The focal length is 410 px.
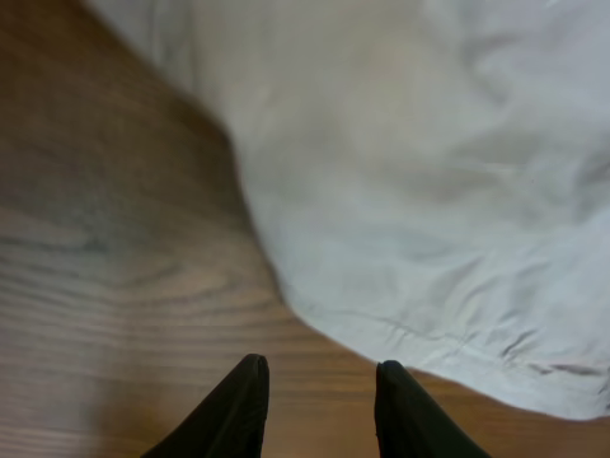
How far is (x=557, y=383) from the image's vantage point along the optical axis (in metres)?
0.312

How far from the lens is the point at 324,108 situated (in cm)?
19.4

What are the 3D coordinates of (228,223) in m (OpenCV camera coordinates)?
(-0.038, -0.003, 0.207)

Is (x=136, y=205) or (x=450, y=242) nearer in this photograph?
(x=136, y=205)

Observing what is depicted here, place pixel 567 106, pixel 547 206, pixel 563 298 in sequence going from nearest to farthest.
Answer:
pixel 567 106, pixel 547 206, pixel 563 298

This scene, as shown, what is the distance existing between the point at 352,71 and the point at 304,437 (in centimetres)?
23.9

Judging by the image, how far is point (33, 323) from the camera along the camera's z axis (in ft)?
0.664

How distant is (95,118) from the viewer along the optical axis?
173mm

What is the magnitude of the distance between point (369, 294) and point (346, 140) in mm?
93

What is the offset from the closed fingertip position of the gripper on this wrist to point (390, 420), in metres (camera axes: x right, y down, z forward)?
(0.013, 0.002, -0.018)

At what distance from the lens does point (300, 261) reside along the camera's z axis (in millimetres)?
224

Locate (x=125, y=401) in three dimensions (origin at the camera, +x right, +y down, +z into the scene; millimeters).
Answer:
(-101, 97, 235)

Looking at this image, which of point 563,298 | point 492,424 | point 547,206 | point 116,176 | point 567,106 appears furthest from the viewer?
point 492,424

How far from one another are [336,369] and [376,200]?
0.118 m

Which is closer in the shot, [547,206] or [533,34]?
[533,34]

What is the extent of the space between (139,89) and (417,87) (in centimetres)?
12.7

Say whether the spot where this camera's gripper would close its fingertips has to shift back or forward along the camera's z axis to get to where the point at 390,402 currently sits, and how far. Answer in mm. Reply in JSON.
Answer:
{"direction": "back", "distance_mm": 19}

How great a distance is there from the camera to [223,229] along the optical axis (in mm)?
207

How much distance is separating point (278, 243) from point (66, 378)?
13.1 cm

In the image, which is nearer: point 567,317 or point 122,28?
point 122,28

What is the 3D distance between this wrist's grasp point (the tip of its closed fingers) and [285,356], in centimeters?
16.3

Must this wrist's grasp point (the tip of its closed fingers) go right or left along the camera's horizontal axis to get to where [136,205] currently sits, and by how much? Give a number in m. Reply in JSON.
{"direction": "left", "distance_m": 0.080}

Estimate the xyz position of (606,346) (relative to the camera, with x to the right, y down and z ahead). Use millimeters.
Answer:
(248, 96, 324)

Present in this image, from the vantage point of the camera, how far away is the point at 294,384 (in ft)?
0.864

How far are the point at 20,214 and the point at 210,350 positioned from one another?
115mm

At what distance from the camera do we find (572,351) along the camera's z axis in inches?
12.16

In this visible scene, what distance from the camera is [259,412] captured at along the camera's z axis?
0.093 m
